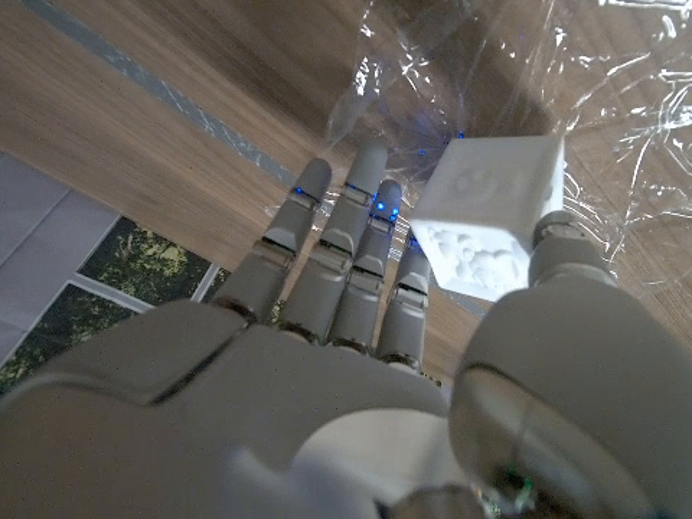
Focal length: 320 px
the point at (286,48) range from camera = 16 cm
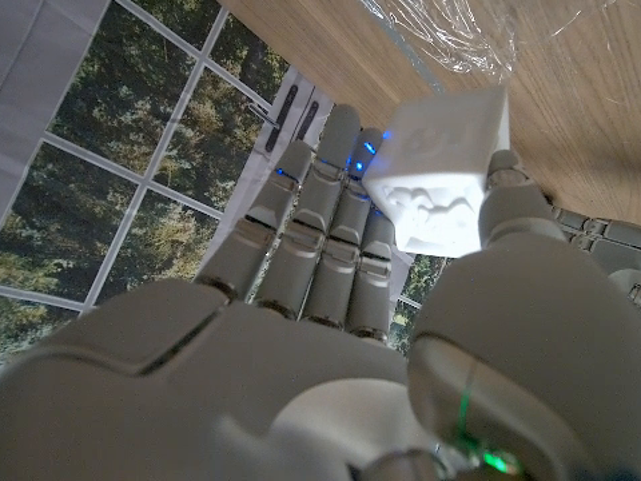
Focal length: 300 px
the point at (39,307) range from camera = 49 cm
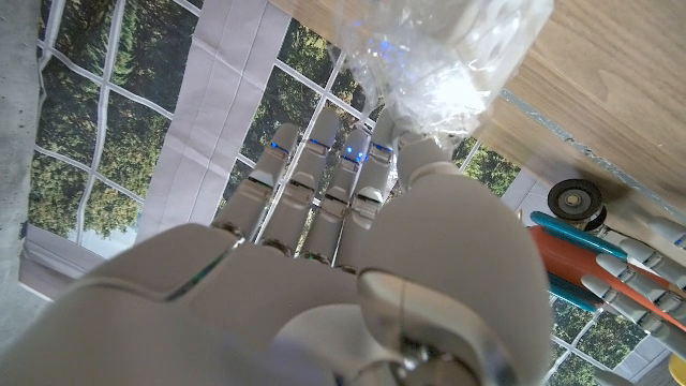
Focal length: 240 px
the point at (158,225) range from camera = 58 cm
